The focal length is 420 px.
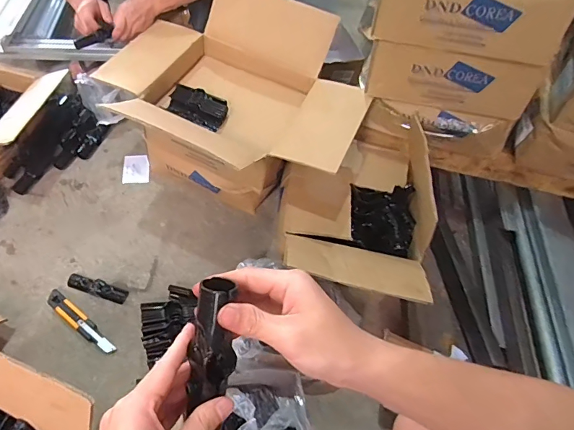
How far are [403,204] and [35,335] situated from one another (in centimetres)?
80.7

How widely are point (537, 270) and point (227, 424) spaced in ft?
2.390

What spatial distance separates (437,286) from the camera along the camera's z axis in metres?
0.988

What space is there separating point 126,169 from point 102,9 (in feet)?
1.293

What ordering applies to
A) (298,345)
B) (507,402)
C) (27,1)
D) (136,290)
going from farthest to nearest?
(27,1) > (136,290) > (507,402) > (298,345)

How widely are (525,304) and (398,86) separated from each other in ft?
1.724

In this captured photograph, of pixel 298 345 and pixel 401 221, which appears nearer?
pixel 298 345

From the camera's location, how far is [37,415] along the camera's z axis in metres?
0.576

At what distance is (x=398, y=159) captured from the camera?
3.346 ft

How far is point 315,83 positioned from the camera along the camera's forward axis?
0.963m

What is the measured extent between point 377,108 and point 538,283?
507 millimetres

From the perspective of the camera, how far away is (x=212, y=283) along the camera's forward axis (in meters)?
0.340

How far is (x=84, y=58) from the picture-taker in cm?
119.1

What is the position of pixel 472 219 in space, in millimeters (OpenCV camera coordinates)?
(446, 9, 1077)

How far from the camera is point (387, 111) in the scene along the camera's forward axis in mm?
964

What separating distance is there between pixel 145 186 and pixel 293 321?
0.824 metres

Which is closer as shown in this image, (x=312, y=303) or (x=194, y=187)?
(x=312, y=303)

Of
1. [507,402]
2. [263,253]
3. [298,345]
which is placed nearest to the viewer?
[298,345]

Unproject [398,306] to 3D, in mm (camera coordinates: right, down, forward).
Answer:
(230, 190, 920)

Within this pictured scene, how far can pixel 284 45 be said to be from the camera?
3.136ft

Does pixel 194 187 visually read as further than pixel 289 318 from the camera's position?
Yes

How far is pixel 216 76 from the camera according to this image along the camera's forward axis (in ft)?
3.265

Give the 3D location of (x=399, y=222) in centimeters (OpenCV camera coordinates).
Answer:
(23.7, 1.5, 93.2)
